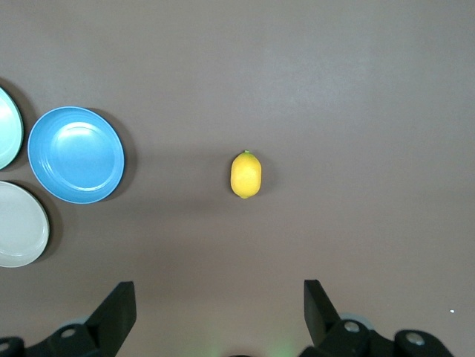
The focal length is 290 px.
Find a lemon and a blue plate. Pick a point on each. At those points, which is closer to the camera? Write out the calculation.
Lemon: at (245, 175), depth ≈ 53.4 cm
Blue plate: at (76, 154), depth ≈ 59.5 cm
Comparison: 53.4 < 59.5
Answer: lemon
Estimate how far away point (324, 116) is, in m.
0.562
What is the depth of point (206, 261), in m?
0.642
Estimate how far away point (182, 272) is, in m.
0.651
